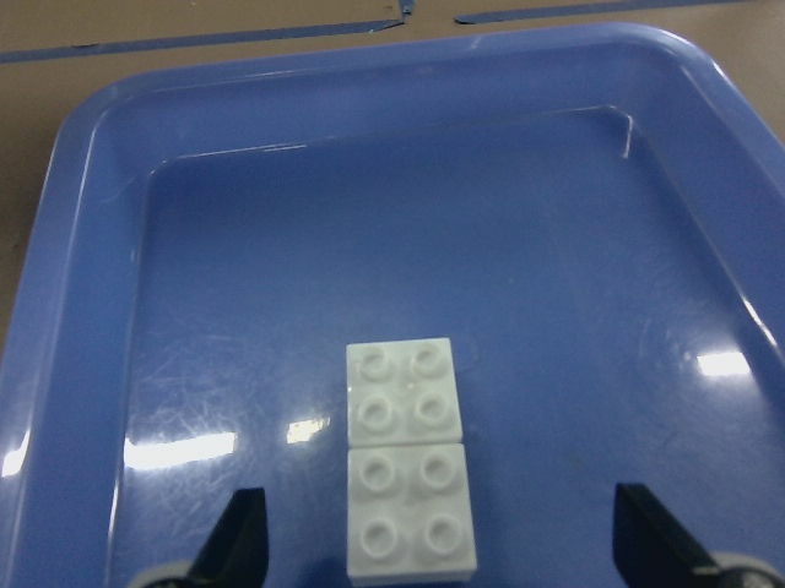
<question>where's the tray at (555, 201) from the tool tip, lateral vertical and depth
Measure in cm.</question>
<answer>The three-part move needed to put the fingertips on the tray is 5.3 centimetres right, 9.0 centimetres up and 8.2 centimetres forward.</answer>
